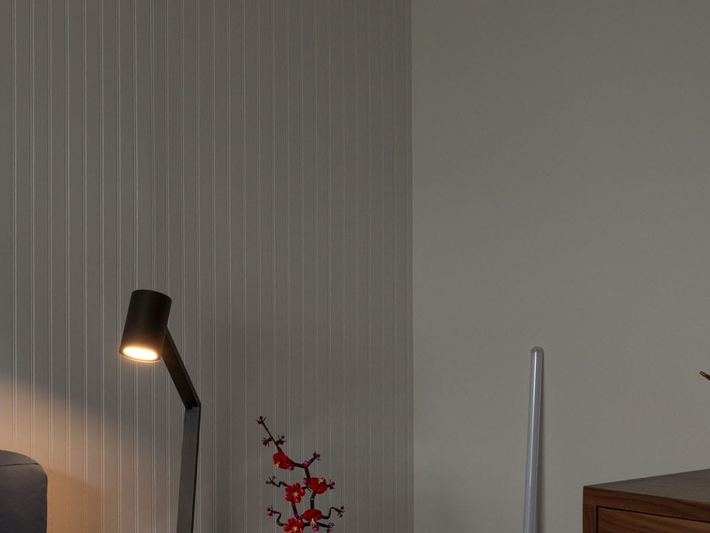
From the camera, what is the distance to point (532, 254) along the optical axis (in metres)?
3.44

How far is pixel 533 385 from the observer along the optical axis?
334 centimetres

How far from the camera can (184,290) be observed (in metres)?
3.24

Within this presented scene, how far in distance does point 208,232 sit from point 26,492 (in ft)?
2.72

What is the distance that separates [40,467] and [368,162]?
49.5 inches

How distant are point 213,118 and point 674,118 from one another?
1.07m

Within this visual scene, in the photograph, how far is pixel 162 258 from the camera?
3.21 meters

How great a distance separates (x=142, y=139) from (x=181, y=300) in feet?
1.26

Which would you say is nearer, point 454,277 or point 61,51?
point 61,51

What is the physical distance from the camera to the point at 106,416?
3.09 meters

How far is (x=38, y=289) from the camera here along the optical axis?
2.99 m

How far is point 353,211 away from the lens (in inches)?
141

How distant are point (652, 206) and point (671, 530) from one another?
0.94m

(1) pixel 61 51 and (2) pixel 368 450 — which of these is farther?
(2) pixel 368 450

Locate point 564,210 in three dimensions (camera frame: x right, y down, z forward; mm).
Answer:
(507, -133, 3380)

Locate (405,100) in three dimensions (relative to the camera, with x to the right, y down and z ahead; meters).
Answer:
(0.13, -0.44, 3.72)

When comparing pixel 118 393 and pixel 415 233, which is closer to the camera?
pixel 118 393

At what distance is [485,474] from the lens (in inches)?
139

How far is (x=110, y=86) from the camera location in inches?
123

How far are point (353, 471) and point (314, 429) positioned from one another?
0.57ft

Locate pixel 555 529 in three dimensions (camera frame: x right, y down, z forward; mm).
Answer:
(487, 641, 3350)
